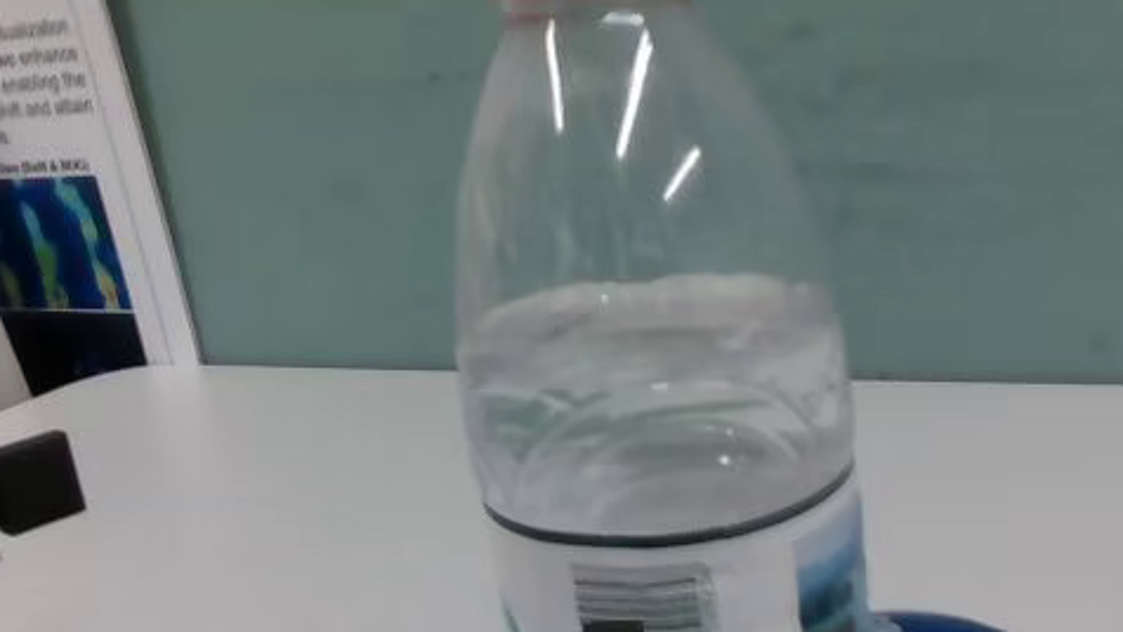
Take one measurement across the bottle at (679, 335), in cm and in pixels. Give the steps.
Real span ≈ 5.9 cm
Edge pixels: (457, 355), (836, 321)
Apparent span = √((836 - 457)² + (355 - 321)²) = 381 px
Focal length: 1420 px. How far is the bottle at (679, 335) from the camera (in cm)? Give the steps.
Depth = focal length × real span / apparent span = 1420 × 5.9 / 381 = 22.0 cm
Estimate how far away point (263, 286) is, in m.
0.849
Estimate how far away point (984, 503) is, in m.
0.535
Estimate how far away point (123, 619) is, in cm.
54.4
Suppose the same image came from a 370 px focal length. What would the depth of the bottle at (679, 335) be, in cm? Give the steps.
Depth = focal length × real span / apparent span = 370 × 5.9 / 381 = 5.7 cm
